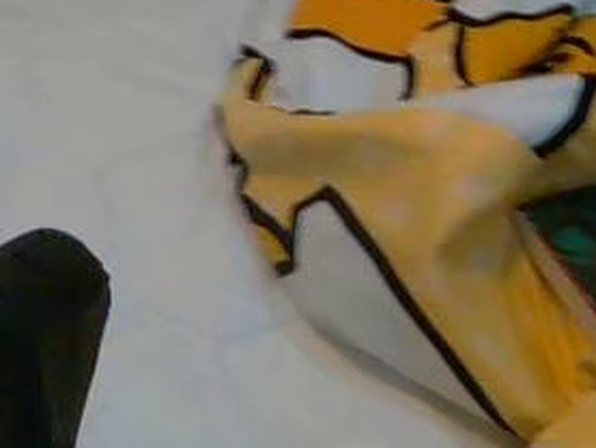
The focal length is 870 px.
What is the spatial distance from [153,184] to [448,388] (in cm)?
15.5

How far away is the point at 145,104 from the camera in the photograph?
0.393 metres

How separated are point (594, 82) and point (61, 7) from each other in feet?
0.998

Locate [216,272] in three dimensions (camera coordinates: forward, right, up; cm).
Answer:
(31.3, -3.0, -1.7)

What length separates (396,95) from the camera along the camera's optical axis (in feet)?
1.141

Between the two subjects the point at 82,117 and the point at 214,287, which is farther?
the point at 82,117

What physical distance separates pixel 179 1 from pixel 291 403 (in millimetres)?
264

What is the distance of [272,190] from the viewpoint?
31.9cm

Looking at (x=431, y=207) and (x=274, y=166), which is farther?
(x=274, y=166)

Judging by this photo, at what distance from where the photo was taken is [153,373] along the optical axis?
11.23 inches

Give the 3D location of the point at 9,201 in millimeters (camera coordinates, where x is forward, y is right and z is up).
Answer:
(352, -116, 9)

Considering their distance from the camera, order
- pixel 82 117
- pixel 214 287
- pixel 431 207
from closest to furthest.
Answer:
1. pixel 431 207
2. pixel 214 287
3. pixel 82 117

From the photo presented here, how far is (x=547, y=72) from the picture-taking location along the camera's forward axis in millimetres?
369

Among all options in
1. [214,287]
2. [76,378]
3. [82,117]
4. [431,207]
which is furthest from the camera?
[82,117]

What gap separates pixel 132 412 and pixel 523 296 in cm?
12.7

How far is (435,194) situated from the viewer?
0.257m

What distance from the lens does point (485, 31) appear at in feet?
1.198

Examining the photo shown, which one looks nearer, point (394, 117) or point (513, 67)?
point (394, 117)

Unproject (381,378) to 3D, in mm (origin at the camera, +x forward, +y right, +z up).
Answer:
(272, 26, -48)

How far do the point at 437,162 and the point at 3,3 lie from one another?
12.05 inches

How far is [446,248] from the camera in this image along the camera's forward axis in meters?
0.251

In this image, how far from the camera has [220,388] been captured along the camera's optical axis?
0.912 feet
